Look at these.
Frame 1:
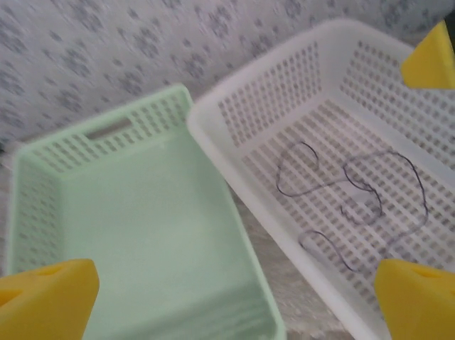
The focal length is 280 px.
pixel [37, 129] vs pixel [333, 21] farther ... Pixel [37, 129].
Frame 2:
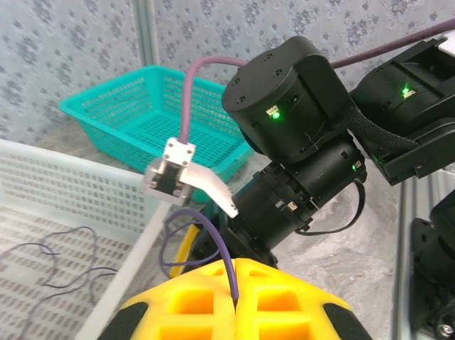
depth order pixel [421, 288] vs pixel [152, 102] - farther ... Pixel [152, 102].
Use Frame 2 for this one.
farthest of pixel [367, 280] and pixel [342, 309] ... Pixel [367, 280].
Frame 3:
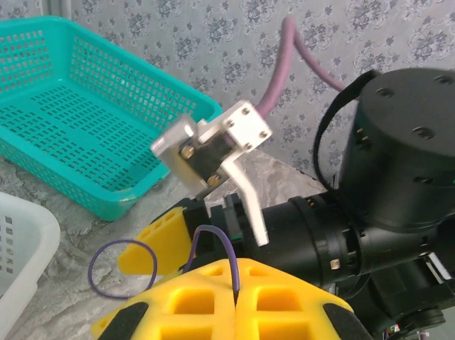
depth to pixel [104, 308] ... 0.300 metres.
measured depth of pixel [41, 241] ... 0.226 metres.
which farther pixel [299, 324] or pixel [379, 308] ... Pixel [379, 308].
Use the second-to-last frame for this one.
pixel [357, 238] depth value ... 0.446 metres.
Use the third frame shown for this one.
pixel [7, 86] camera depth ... 0.444 metres.
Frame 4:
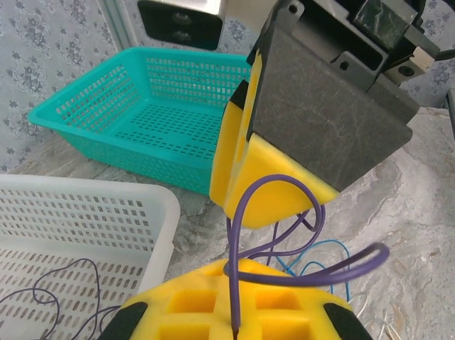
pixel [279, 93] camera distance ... 0.089 metres.
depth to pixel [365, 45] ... 0.100 metres.
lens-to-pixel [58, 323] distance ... 0.296 metres.
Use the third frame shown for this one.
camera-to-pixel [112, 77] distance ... 0.498 metres.
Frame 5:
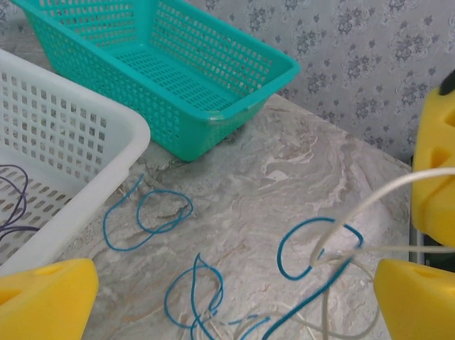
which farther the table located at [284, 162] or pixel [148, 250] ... The table located at [284, 162].
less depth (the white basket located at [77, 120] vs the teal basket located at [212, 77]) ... The white basket.
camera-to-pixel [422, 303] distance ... 0.071 metres.
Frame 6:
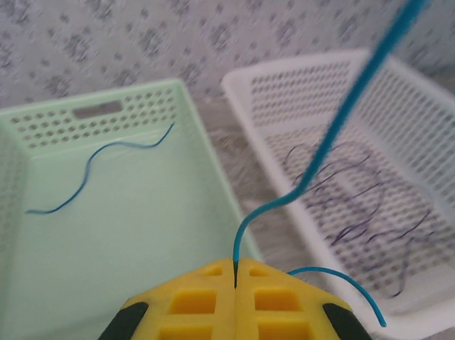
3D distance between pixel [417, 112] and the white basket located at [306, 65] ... 0.165 metres.
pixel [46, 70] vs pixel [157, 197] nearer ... Pixel [157, 197].
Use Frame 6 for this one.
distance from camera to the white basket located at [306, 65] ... 0.406 metres.
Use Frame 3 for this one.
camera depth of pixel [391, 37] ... 0.462 metres.
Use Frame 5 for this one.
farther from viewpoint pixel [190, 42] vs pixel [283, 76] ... Pixel [190, 42].
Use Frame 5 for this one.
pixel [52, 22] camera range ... 0.317 metres.
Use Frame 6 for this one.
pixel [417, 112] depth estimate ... 0.374 metres.
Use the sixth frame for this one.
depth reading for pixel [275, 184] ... 0.256 metres.
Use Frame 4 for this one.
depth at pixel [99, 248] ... 0.345 metres.
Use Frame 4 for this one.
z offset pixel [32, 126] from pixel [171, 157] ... 0.231 metres.
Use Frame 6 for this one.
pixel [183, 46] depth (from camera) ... 0.471 metres.
